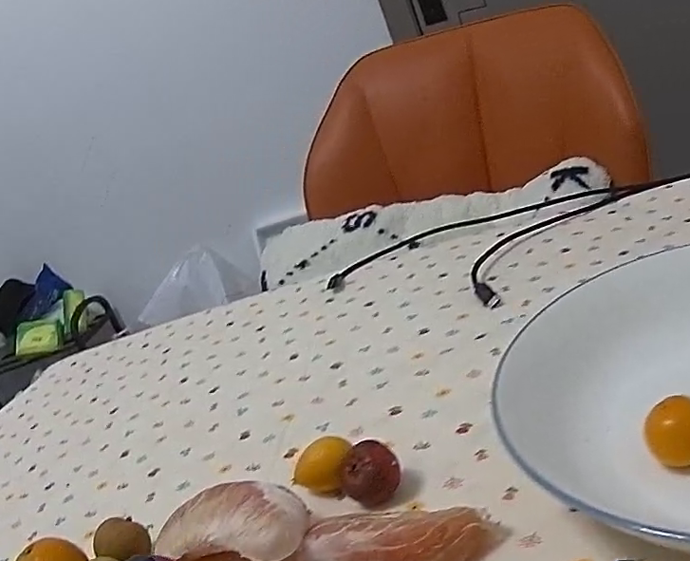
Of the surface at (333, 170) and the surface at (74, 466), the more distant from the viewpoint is the surface at (333, 170).
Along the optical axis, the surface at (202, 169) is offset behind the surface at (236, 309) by 1.270 m.
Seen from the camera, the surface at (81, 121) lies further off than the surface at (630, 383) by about 1.575 m.
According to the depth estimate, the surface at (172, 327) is 0.628 m from the camera.
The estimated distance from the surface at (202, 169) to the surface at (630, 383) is 1.696 m.
